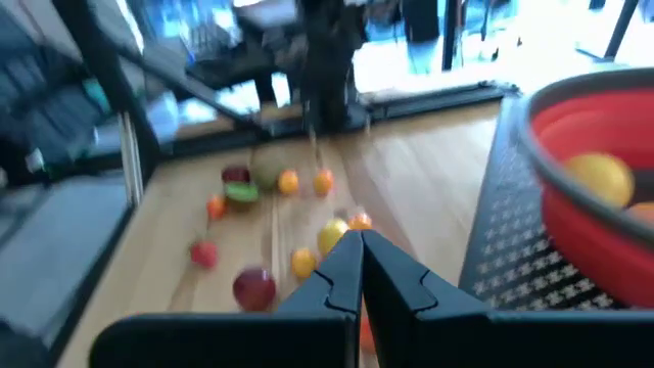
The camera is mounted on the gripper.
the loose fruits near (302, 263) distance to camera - 0.385 m.
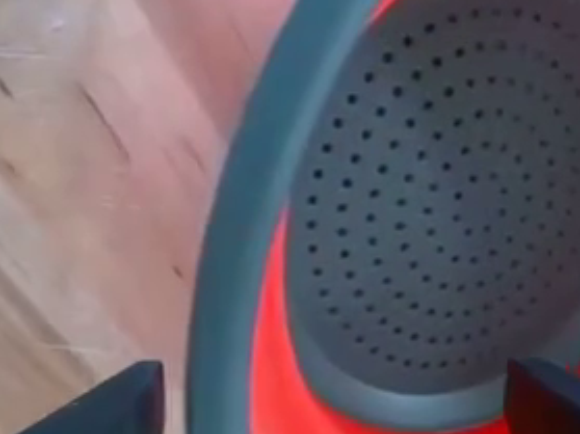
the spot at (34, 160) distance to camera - 0.143 m.
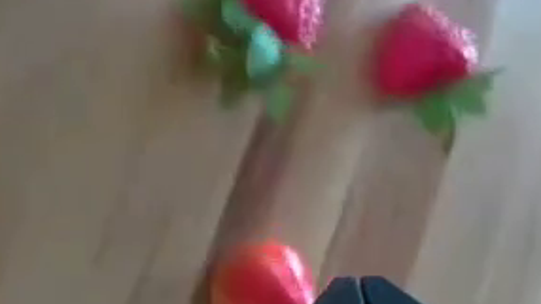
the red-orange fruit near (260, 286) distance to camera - 0.173 m.
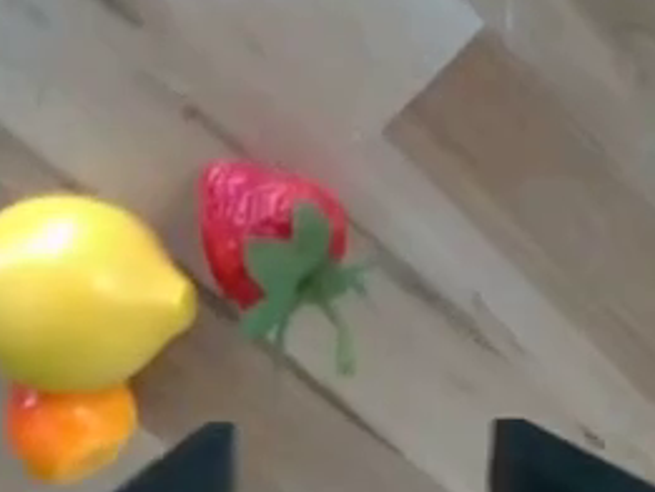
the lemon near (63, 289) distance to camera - 0.166 m.
